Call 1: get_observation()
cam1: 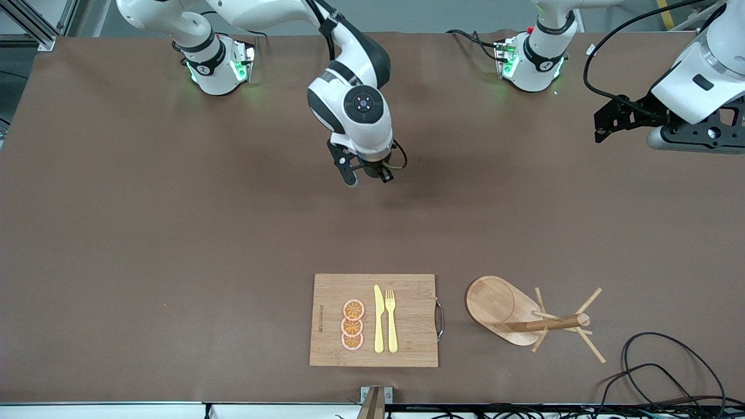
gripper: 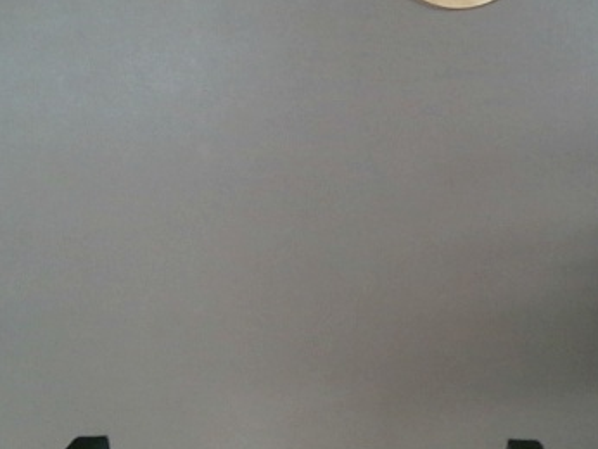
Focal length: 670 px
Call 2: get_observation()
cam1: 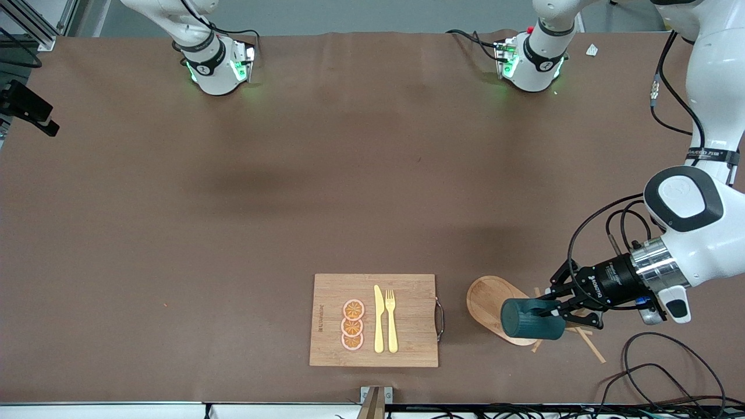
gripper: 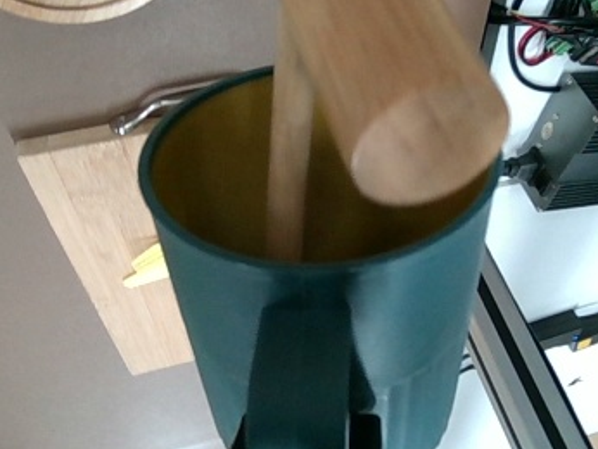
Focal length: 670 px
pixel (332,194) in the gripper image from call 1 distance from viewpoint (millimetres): 618
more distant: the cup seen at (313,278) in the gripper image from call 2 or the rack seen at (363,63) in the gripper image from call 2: cup
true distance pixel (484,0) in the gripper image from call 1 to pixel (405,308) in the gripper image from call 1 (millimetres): 287
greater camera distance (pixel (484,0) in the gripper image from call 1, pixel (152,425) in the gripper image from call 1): pixel (152,425) in the gripper image from call 1
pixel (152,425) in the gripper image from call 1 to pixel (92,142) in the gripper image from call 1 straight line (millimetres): 284
